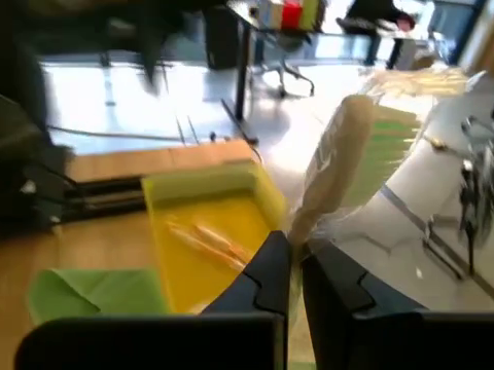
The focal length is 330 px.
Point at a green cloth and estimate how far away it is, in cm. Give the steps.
Location: (70, 293)
Edges: (28, 298), (160, 287)
Size in the image = sqrt((160 - 28)^2 + (298 - 287)^2) = 132 px
True size ≈ 14.8 cm
Depth = focal length * true size / size in the image = 330 * 14.8 / 132 = 37.0 cm
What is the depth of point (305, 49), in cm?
382.4
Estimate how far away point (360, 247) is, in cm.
171.9
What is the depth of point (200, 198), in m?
0.55
